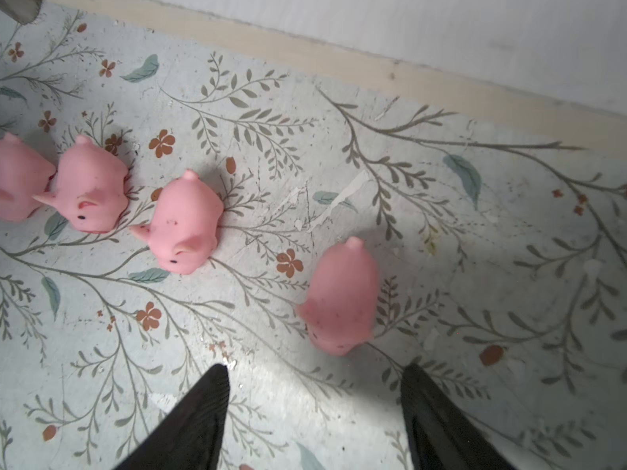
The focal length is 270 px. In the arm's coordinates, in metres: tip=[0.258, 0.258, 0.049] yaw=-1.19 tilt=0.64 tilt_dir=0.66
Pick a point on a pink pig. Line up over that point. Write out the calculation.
Pink pig: pixel (177, 235)
Spot straight below the gripper: (323, 356)
Offset right in the picture ≈ -0.068 m
Offset up in the picture ≈ 0.051 m
Picture right, in the arm's axes = (cos(yaw), sin(yaw)) = (cos(-1.19), sin(-1.19)) = (0.372, -0.928)
Picture up, in the arm's axes = (-sin(yaw), cos(yaw)) = (0.928, 0.372)
Move = offset right × picture right + offset up × picture up = -0.068 × (0.372, -0.928) + 0.051 × (0.928, 0.372) = (0.022, 0.082) m
New position = tip + move = (0.258, 0.258) + (0.022, 0.082) = (0.280, 0.340) m
Distance to move = √(0.022² + 0.082²) = 0.085 m
Lined up before moving (within 0.02 m)? 0.085 ≥ 0.02, so no
